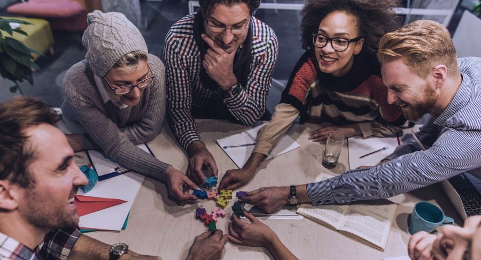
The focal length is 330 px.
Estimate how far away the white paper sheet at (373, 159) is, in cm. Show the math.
Edge pixels: (347, 148), (398, 145)
Physical span: about 29.0 cm
Span in the image = sqrt((398 - 347)^2 + (148 - 145)^2) = 51 px
Depth = focal length * physical span / span in the image = 330 * 29.0 / 51 = 187.6 cm
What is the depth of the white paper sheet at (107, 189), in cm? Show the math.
Edge pixels: (128, 172), (103, 230)
Physical span: about 29.4 cm
Span in the image = sqrt((128 - 103)^2 + (230 - 172)^2) = 63 px
Depth = focal length * physical span / span in the image = 330 * 29.4 / 63 = 154.0 cm
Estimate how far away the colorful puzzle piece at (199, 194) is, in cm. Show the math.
Edge pixels: (192, 193), (207, 196)
Physical span: about 7.4 cm
Span in the image = sqrt((207 - 192)^2 + (196 - 193)^2) = 15 px
Depth = focal length * physical span / span in the image = 330 * 7.4 / 15 = 162.8 cm
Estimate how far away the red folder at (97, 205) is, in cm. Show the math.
Edge pixels: (77, 213), (127, 201)
Physical span: about 23.1 cm
Span in the image = sqrt((127 - 77)^2 + (213 - 201)^2) = 51 px
Depth = focal length * physical span / span in the image = 330 * 23.1 / 51 = 149.5 cm
